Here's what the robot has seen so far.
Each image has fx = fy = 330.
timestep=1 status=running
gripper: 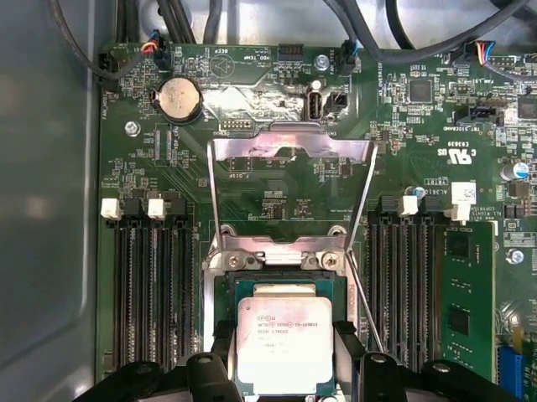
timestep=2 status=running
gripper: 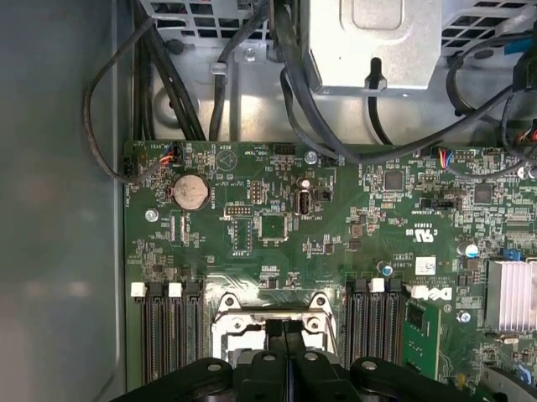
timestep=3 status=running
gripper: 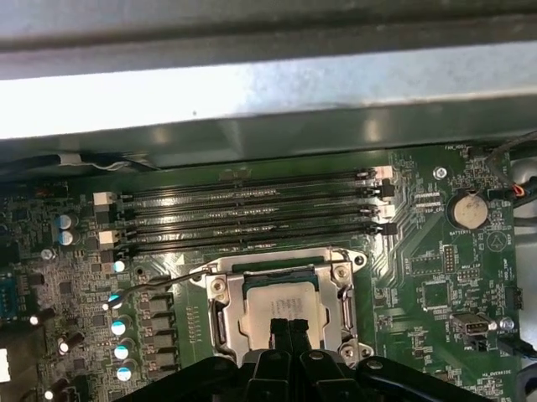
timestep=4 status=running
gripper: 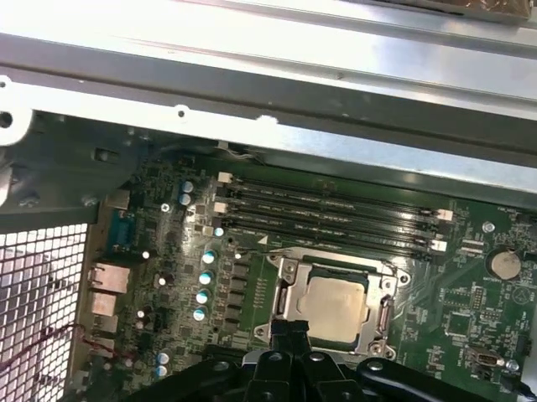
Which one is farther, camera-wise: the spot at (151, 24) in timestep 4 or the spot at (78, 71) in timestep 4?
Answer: the spot at (151, 24) in timestep 4
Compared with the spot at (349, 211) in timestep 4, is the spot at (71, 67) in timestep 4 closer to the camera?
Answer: yes
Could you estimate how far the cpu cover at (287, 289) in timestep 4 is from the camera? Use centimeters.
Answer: 23.2 centimeters
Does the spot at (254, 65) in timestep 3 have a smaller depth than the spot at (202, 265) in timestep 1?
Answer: yes
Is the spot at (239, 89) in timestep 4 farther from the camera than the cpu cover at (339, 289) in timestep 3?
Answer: no
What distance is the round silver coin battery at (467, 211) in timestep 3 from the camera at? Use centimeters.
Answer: 19.0 centimeters
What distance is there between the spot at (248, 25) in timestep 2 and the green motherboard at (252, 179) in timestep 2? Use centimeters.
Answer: 8.4 centimeters
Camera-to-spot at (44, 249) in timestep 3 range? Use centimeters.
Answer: 18.4 centimeters
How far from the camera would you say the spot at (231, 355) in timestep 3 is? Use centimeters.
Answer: 18.7 centimeters
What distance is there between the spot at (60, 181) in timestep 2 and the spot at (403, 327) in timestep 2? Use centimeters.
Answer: 19.8 centimeters
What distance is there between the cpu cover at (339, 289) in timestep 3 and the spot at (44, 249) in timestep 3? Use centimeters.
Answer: 16.8 centimeters
